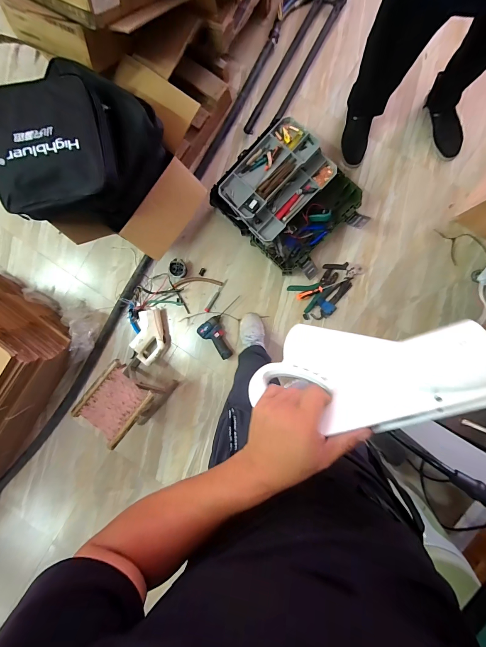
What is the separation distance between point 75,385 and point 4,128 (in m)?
1.095

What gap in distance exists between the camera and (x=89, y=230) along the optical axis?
3.178 ft

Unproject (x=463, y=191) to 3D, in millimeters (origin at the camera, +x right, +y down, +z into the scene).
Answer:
(944, -563, 1294)

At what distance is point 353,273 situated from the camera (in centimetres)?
129.2

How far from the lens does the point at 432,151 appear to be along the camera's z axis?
51.13 inches

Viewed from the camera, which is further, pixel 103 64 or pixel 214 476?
pixel 103 64

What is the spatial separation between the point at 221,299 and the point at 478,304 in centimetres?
107.7

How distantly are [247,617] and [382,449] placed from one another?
1236mm

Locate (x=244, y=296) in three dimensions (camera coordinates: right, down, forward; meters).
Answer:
(0.002, -0.121, 1.329)

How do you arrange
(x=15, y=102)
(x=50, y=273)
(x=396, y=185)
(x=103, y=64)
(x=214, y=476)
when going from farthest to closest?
1. (x=50, y=273)
2. (x=396, y=185)
3. (x=103, y=64)
4. (x=15, y=102)
5. (x=214, y=476)

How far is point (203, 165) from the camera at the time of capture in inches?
52.76

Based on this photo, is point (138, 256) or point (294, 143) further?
point (138, 256)

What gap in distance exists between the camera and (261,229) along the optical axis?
46.75 inches

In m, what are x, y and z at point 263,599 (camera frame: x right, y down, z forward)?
(0.016, 0.231, 0.234)

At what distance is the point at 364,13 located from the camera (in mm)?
1342

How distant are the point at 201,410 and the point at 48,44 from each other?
5.021 ft

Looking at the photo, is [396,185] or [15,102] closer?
[15,102]

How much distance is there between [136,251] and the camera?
4.492ft

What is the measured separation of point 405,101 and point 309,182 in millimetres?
617

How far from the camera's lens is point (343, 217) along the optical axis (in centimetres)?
122.0

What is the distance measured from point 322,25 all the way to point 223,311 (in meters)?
1.316

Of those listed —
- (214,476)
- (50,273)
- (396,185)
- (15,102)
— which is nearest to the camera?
(214,476)

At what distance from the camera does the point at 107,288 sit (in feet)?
4.691
